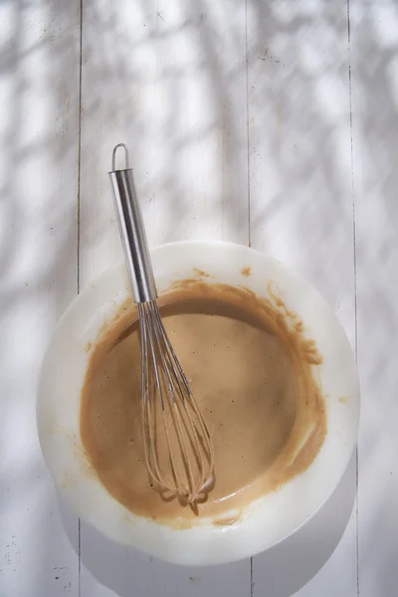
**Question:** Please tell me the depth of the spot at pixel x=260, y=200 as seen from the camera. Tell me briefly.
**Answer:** 0.639 metres or so.

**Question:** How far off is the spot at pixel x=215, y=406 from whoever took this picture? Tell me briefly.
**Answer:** Close to 0.622 metres.

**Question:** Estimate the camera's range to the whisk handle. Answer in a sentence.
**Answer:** Its depth is about 0.565 metres.

